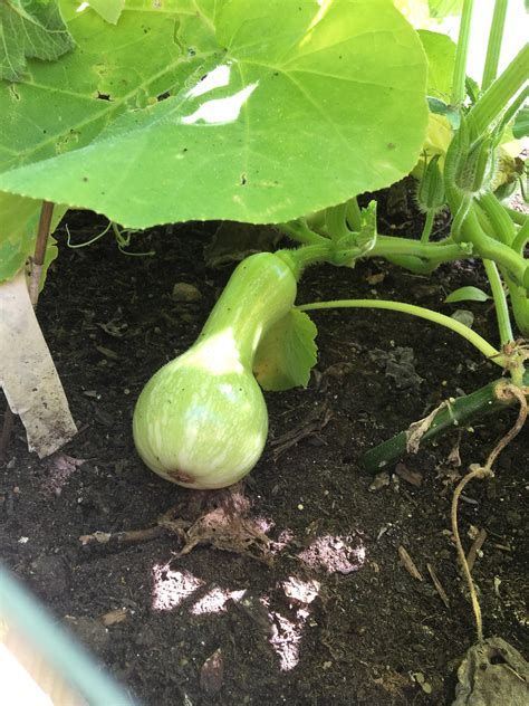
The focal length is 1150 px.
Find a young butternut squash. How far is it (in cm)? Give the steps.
Pixel: (215, 384)
Endpoints: (173, 480), (273, 255)
Apparent size = √((273 - 173)² + (480 - 255)²) = 246 px
Physical size ≈ 17.3 cm
Depth = focal length · physical size / apparent size = 1150 · 17.3 / 246 = 80.9 cm
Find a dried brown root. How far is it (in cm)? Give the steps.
Pixel: (202, 526)
Endpoints: (79, 537), (258, 524)
Apparent size = √((258 - 79)² + (537 - 524)²) = 179 px
Physical size ≈ 12.7 cm
Depth = focal length · physical size / apparent size = 1150 · 12.7 / 179 = 81.6 cm
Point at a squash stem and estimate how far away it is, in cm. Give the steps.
Pixel: (420, 313)
Endpoints: (299, 306), (505, 358)
Apparent size = √((505 - 299)² + (358 - 306)²) = 212 px
Physical size ≈ 15.9 cm
Depth = focal length · physical size / apparent size = 1150 · 15.9 / 212 = 86.2 cm
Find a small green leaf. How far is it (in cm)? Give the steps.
Pixel: (287, 353)
Endpoints: (270, 389), (304, 312)
Apparent size = √((304 - 270)² + (389 - 312)²) = 84 px
Physical size ≈ 6.7 cm
Depth = focal length · physical size / apparent size = 1150 · 6.7 / 84 = 91.7 cm
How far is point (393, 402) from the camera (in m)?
0.94
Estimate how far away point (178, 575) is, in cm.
79.0
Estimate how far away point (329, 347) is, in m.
0.98
